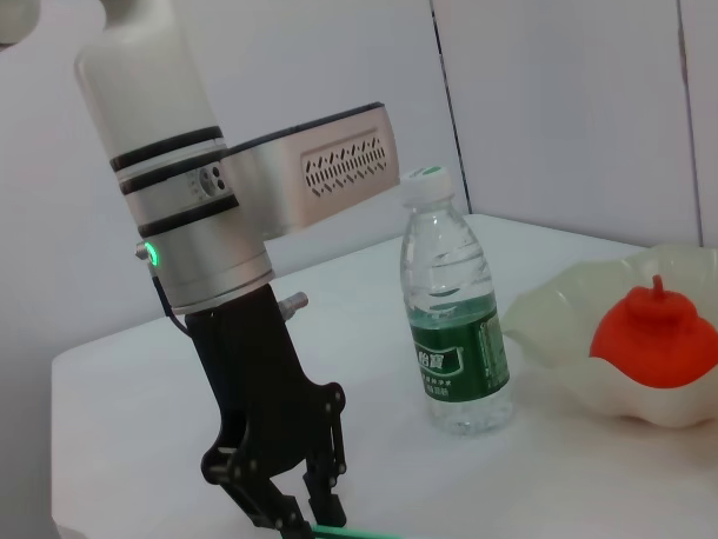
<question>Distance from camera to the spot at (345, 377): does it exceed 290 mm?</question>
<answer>yes</answer>
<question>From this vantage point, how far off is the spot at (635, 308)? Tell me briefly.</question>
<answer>444 mm.</answer>
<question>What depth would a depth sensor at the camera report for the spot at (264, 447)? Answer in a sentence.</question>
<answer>It's roughly 344 mm from the lens.</answer>
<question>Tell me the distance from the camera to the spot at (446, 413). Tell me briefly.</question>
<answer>Looks like 475 mm.</answer>
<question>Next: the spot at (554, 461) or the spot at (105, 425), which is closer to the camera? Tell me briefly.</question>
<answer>Going with the spot at (554, 461).</answer>
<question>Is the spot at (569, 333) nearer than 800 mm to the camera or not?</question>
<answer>yes</answer>
